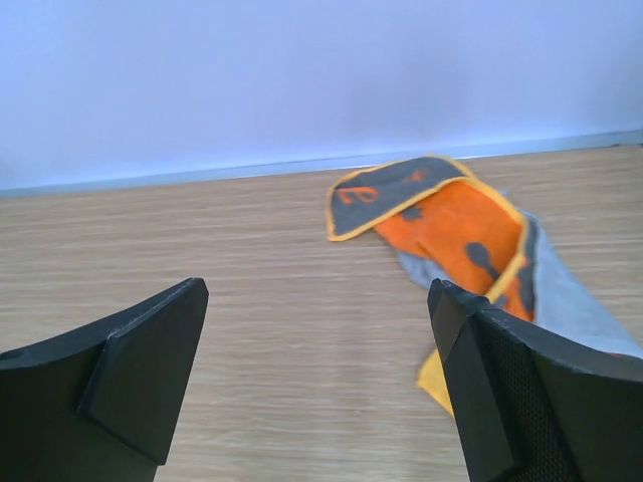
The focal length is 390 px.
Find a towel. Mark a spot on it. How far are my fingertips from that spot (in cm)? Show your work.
Where the fingertips would meet: at (315, 288), depth: about 14.9 cm
Towel: at (452, 228), depth: about 44.5 cm
Forward = object depth - fingertip depth = 44.5 - 14.9 = 29.6 cm
Right of the fingertips: about 14.9 cm
Down from the fingertips: about -3.2 cm
Total distance = sqrt(forward^2 + right^2 + down^2) = sqrt(29.6^2 + 14.9^2 + (-3.2)^2) = 33.3 cm
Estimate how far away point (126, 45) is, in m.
0.44
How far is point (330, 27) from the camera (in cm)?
41.0
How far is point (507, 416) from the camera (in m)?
0.09
